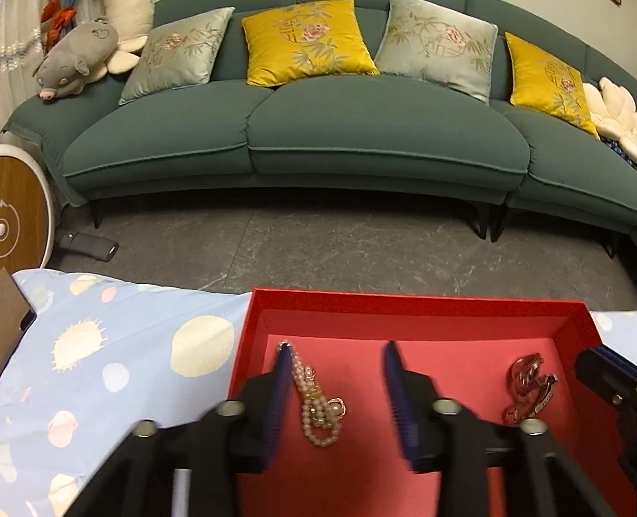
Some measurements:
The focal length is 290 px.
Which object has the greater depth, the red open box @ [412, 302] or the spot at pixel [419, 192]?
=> The spot at pixel [419, 192].
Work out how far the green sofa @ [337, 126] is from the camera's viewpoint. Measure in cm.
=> ~60.9 centimetres.
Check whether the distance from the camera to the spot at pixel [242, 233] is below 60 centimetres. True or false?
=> False.
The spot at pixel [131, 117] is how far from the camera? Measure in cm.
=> ~69.1 centimetres.
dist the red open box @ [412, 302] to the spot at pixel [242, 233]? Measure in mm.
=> ~779 millimetres.
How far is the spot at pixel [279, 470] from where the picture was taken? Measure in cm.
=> ~13.4 centimetres.
